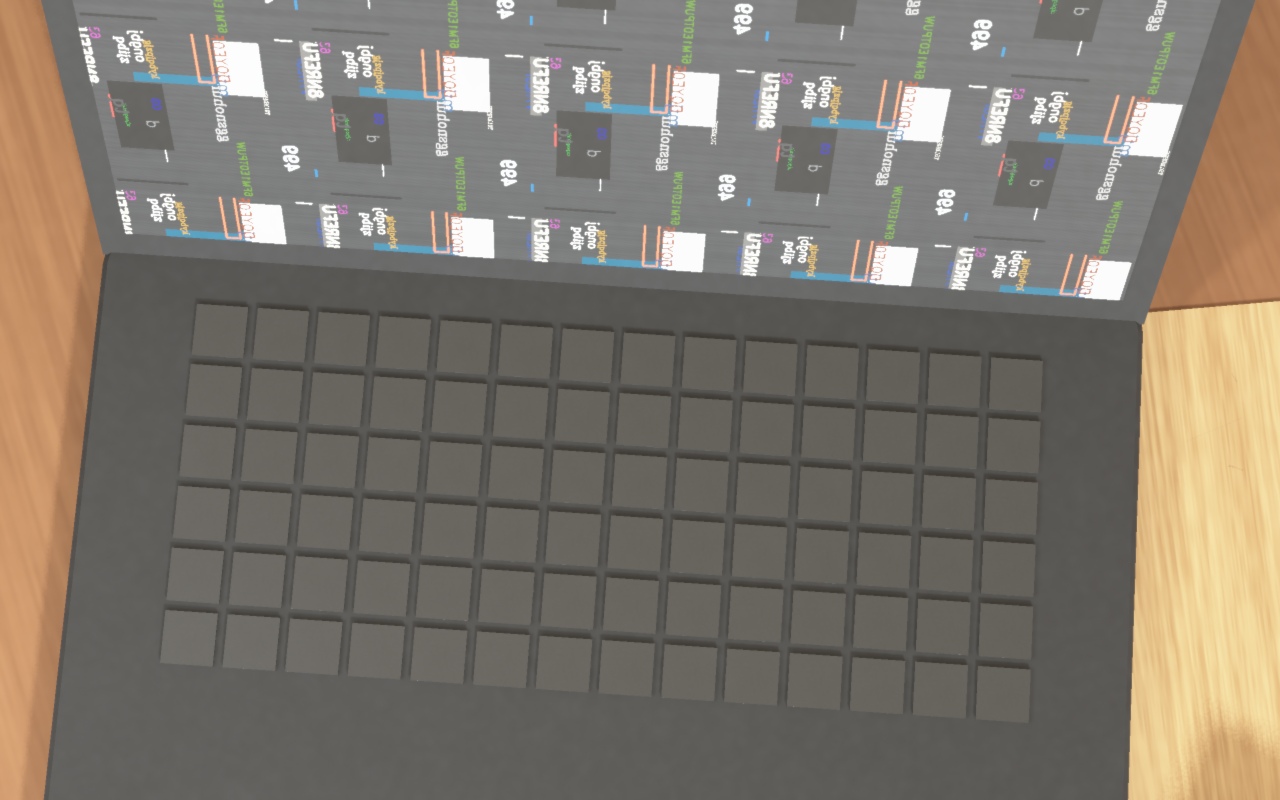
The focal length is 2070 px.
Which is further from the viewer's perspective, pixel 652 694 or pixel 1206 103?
pixel 652 694

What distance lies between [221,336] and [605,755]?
17.5cm

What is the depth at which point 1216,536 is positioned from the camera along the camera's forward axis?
64.5cm

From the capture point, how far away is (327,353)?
2.099 ft

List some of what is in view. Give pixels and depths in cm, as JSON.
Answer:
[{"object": "laptop", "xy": [617, 394], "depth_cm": 63.9}]

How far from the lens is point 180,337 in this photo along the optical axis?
0.642 metres

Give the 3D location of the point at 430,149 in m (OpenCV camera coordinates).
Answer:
(-0.061, -0.073, 0.602)

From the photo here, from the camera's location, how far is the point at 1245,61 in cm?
66.9

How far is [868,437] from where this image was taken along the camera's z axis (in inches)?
25.04

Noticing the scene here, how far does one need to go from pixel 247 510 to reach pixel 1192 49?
1.008ft

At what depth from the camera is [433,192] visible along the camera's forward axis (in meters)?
0.616

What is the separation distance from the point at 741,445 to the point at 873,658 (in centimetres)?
7.6

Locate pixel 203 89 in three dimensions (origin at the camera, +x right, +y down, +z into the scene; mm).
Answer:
(-124, -88, 589)

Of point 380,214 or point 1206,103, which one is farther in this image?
point 380,214

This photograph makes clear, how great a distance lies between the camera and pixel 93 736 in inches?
24.52

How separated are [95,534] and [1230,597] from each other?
35.1 cm

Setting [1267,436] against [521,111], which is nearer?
[521,111]

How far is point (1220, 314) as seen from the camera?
65.5 centimetres
